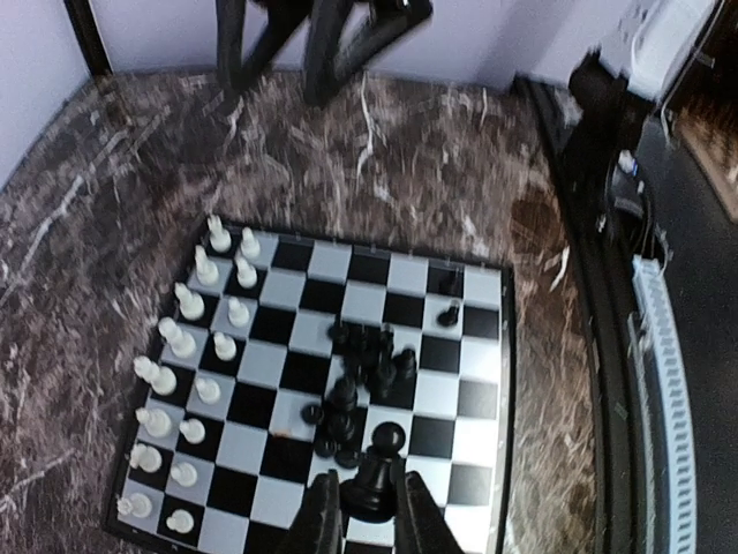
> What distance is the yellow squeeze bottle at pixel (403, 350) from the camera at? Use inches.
I can't spot any yellow squeeze bottle.
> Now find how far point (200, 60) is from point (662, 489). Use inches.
32.7 inches.
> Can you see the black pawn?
Yes.
